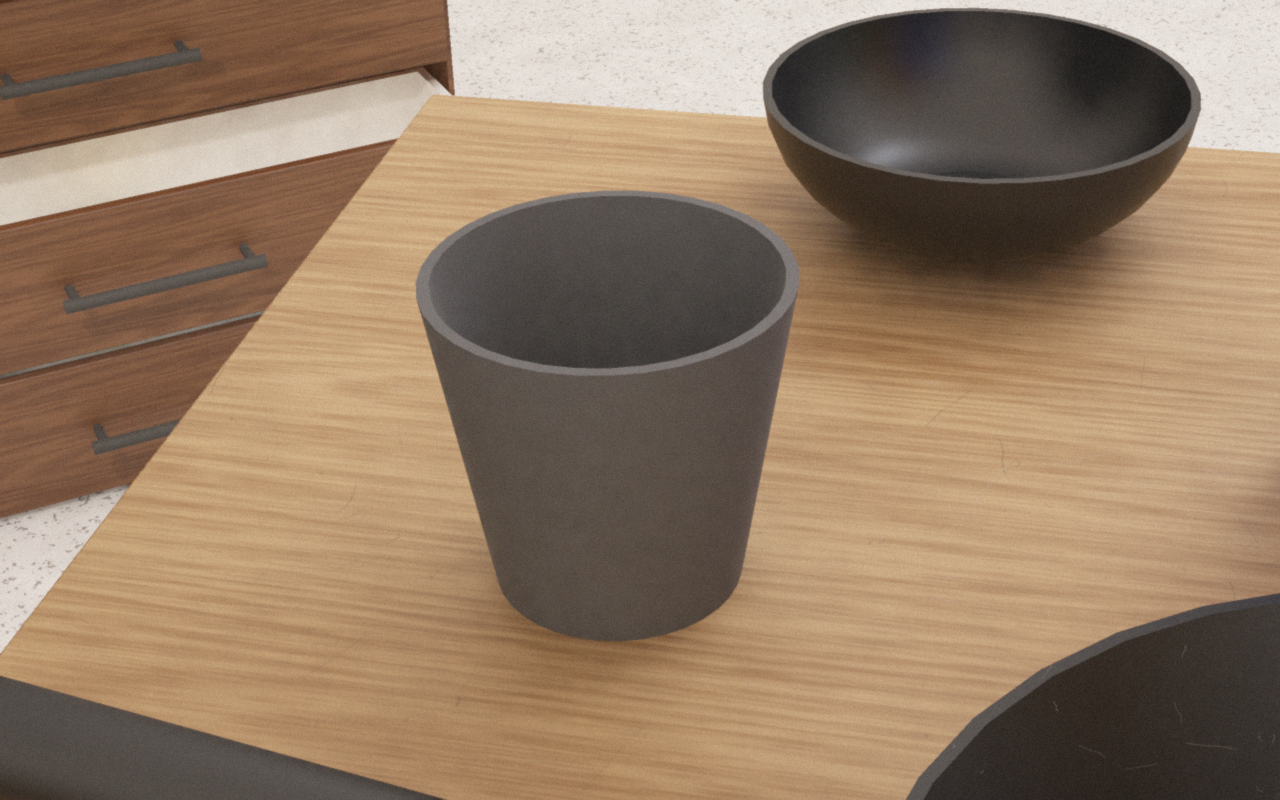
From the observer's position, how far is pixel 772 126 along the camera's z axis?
0.644 metres

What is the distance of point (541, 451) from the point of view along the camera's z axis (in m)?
0.457

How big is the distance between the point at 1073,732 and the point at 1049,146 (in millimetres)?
330

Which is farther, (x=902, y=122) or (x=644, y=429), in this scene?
(x=902, y=122)

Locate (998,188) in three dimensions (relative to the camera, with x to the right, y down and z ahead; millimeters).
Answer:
(105, -62, 596)

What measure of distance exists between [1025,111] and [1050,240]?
0.341ft

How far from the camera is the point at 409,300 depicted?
2.103 ft

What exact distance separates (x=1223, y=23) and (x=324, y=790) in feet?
7.762

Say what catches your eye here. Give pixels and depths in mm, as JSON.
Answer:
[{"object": "bowl", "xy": [979, 126], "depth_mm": 711}]

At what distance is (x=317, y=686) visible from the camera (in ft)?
1.587

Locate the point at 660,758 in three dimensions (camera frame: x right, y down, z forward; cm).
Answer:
(0.5, 8.0, 45.9)

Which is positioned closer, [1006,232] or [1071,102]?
[1006,232]

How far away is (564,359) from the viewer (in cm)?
52.6

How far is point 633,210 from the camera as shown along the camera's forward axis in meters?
0.513

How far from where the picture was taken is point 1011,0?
8.584 feet

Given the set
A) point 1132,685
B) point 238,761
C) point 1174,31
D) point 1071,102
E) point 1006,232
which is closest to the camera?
point 238,761

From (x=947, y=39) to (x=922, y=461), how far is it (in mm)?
213

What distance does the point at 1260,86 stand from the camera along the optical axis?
93.21 inches
